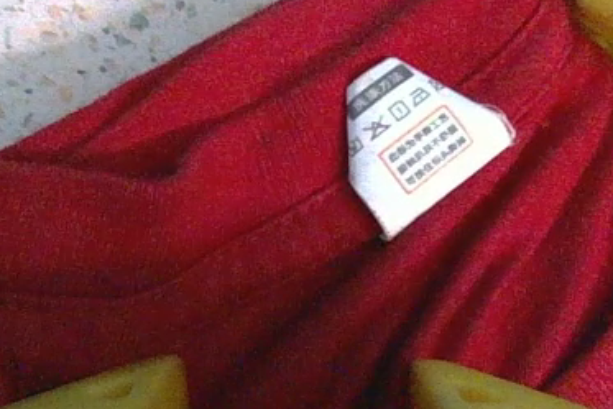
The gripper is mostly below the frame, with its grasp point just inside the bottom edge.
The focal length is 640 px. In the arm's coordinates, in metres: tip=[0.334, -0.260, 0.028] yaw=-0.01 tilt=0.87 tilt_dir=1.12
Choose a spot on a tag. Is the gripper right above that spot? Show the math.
Tag: at (421, 148)
Where the gripper would land: (290, 396)
Offset right in the image ≈ 0.018 m
Offset up in the image ≈ 0.037 m
Image right, in the arm's axes = (cos(yaw), sin(yaw)) = (cos(-0.01), sin(-0.01)) = (1.000, -0.010)
Image up, in the arm's axes = (-sin(yaw), cos(yaw)) = (0.010, 1.000)
Move = offset right * image right + offset up * image up = 0.018 * (1.000, -0.010) + 0.037 * (0.010, 1.000) = (0.018, 0.037) m
New position = tip + move = (0.334, -0.260) + (0.018, 0.037) = (0.352, -0.223) m
Distance to move = sqrt(0.018^2 + 0.037^2) = 0.041 m
Lined up (within 0.02 m)? 0.041 >= 0.02, so no
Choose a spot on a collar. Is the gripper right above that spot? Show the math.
Collar: at (252, 222)
Where the gripper would land: (290, 396)
Offset right in the image ≈ -0.005 m
Offset up in the image ≈ 0.026 m
Image right, in the arm's axes = (cos(yaw), sin(yaw)) = (cos(-0.01), sin(-0.01)) = (1.000, -0.010)
Image up, in the arm's axes = (-sin(yaw), cos(yaw)) = (0.010, 1.000)
Move = offset right * image right + offset up * image up = -0.005 * (1.000, -0.010) + 0.026 * (0.010, 1.000) = (-0.005, 0.026) m
New position = tip + move = (0.334, -0.260) + (-0.005, 0.026) = (0.329, -0.234) m
Distance to move = sqrt((-0.005)^2 + 0.026^2) = 0.026 m
Lined up (within 0.02 m)? 0.026 >= 0.02, so no
